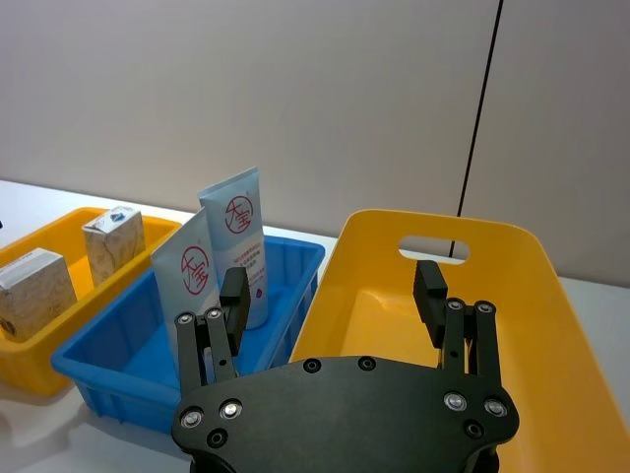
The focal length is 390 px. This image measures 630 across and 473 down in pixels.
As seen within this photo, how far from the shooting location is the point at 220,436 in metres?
0.108

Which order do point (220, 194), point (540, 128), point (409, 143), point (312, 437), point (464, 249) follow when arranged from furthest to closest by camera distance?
point (464, 249), point (409, 143), point (540, 128), point (220, 194), point (312, 437)

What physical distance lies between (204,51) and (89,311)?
35.5 centimetres

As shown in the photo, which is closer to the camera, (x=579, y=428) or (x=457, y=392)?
(x=457, y=392)

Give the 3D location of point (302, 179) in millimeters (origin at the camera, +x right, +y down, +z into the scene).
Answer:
(-21, -81, 572)

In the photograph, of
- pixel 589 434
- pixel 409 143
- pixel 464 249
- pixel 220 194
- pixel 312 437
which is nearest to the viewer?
pixel 312 437

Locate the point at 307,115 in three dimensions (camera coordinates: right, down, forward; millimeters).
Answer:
(-12, -158, 513)

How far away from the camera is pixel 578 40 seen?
38.0cm

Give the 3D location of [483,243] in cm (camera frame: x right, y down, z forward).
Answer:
(17.1, 0.9, 39.4)

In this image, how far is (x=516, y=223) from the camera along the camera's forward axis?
0.503 meters

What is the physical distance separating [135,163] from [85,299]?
0.354 m

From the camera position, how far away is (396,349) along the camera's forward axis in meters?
0.407

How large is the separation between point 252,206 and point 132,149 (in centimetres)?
36.7

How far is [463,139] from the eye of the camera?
0.465 m

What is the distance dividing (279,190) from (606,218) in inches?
17.03

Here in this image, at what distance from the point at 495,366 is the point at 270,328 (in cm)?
33.6

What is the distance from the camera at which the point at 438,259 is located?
0.564 metres

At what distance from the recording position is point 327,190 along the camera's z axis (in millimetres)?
568

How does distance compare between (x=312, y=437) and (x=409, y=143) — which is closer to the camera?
(x=312, y=437)

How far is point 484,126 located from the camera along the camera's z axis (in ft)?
1.473

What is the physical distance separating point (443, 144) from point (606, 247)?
0.247 metres

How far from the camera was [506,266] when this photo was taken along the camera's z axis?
15.45 inches

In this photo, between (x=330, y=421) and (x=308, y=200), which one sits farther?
(x=308, y=200)
